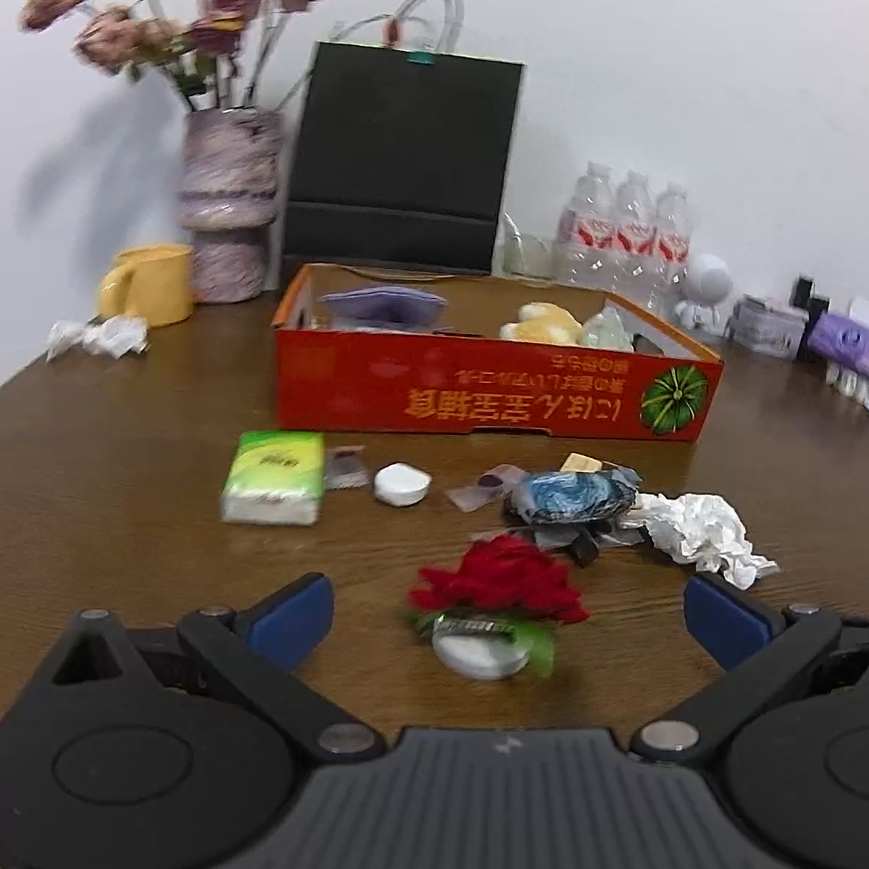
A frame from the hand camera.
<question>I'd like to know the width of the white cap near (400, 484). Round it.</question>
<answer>The width across the white cap near (400, 484) works out to 3 cm.</answer>
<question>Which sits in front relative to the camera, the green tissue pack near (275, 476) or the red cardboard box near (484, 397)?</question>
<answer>Between the green tissue pack near (275, 476) and the red cardboard box near (484, 397), the one that comes first in depth is the green tissue pack.</answer>
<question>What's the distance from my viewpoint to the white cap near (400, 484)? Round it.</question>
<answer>The depth of the white cap near (400, 484) is 29 cm.</answer>
